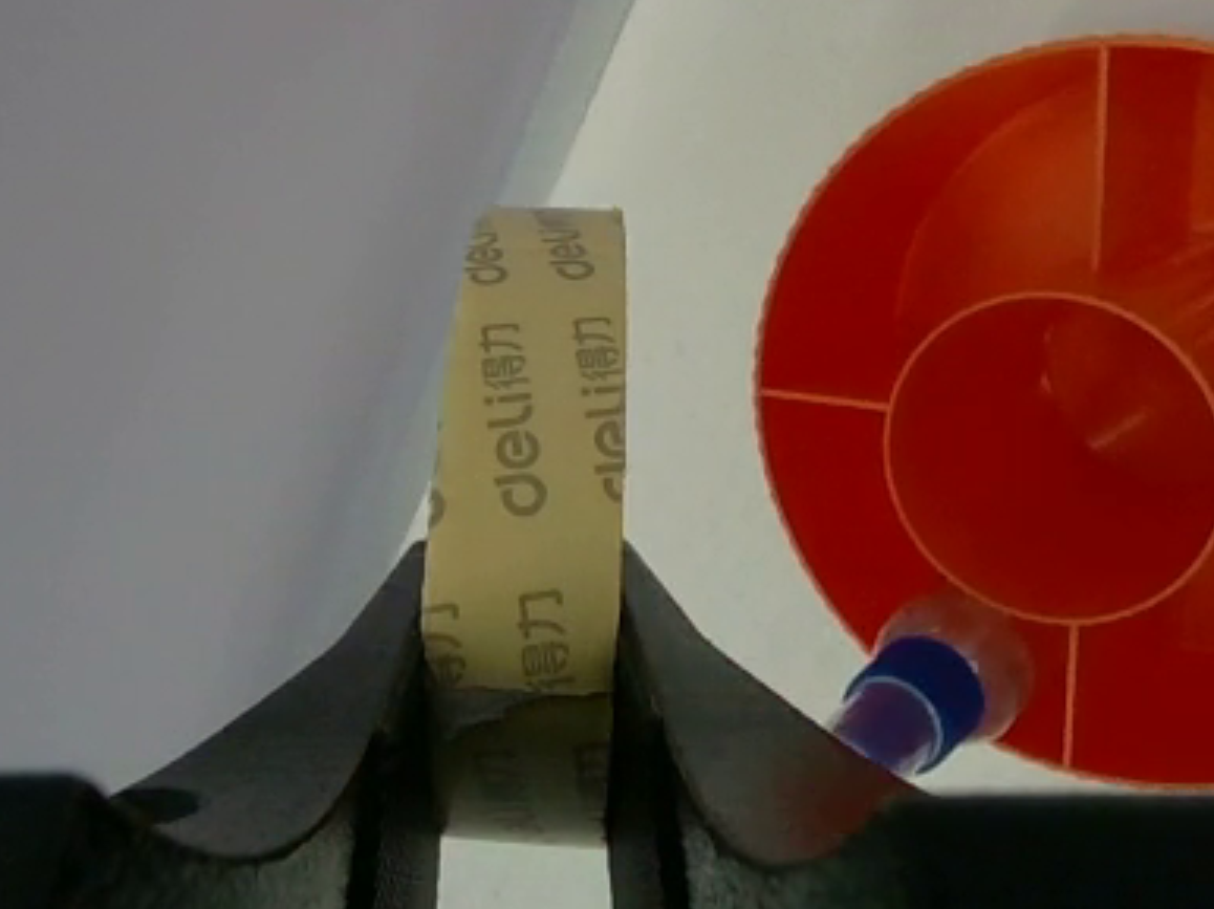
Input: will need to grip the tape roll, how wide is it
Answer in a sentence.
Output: A gripper closing on the tape roll needs an opening of about 1.8 centimeters.
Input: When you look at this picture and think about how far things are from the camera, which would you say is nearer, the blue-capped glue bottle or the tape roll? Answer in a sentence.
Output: In this photo, of the blue-capped glue bottle and the tape roll, the one closer to the camera is the tape roll.
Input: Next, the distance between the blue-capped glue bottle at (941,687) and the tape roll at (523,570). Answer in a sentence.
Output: The actual distance between the blue-capped glue bottle at (941,687) and the tape roll at (523,570) is close to 14.7 centimeters.
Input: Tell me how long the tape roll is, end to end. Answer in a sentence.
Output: Lengthwise, the tape roll comes in at around 6.9 centimeters.
